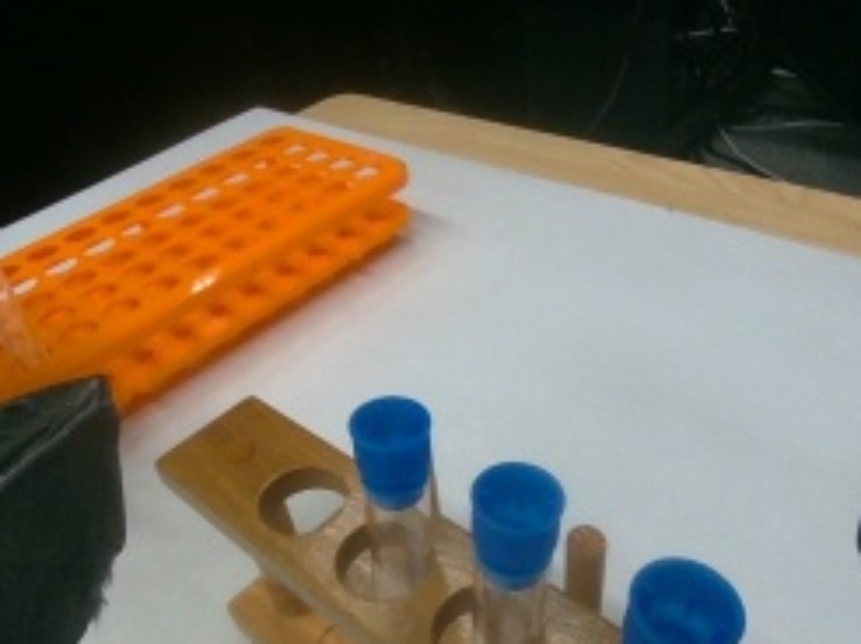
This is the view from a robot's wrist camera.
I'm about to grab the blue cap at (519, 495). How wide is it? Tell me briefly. For the blue cap at (519, 495), the width is 0.5 inches.
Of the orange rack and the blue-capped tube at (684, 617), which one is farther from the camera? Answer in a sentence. Between the blue-capped tube at (684, 617) and the orange rack, the greater distance from the camera belongs to the orange rack.
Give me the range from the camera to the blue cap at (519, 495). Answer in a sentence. The distance between the lens and the blue cap at (519, 495) is 5.3 inches.
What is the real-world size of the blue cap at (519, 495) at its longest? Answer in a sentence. The longest visible dimension of the blue cap at (519, 495) is 0.8 inches.
